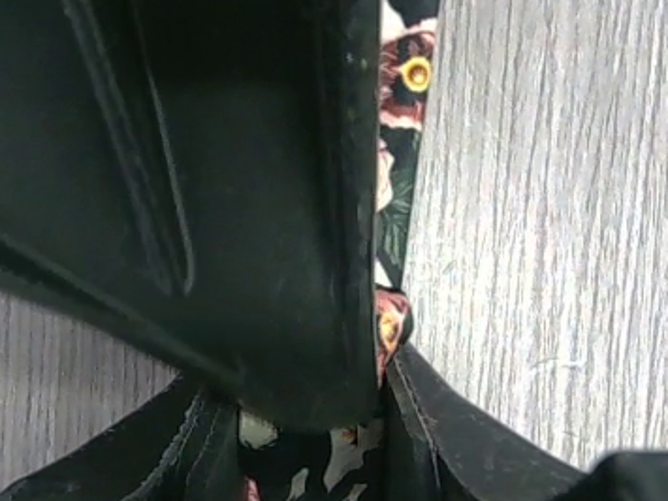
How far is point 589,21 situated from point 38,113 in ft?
0.414

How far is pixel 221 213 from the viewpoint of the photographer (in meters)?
0.080

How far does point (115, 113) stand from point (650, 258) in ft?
0.420

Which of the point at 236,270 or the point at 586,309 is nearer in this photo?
the point at 236,270

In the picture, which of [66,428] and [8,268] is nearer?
[8,268]

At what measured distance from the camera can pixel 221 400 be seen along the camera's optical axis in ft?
0.343

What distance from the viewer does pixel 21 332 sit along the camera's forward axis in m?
0.149

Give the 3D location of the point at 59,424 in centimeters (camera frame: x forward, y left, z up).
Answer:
(15.0, 5.6, -3.6)

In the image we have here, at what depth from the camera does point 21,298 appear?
3.26 inches

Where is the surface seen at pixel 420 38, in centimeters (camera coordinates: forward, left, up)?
(12.7, -1.5, 3.6)

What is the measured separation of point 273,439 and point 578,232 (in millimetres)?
81

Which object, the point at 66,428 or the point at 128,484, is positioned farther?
the point at 66,428

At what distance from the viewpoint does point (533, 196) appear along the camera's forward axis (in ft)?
0.519

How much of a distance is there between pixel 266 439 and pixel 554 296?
73 mm

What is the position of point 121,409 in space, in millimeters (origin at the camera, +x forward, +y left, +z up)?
(151, 44, -33)

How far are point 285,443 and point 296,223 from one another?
5.2cm

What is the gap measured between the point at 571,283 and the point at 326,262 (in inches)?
3.56

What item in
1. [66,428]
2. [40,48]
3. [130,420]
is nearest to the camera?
[40,48]

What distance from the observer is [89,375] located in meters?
0.151

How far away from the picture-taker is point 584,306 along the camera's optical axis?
160 millimetres

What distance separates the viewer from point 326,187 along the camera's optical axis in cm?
7.8

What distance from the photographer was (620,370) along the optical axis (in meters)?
0.161

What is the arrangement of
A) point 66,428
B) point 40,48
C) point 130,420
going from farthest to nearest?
point 66,428 → point 130,420 → point 40,48
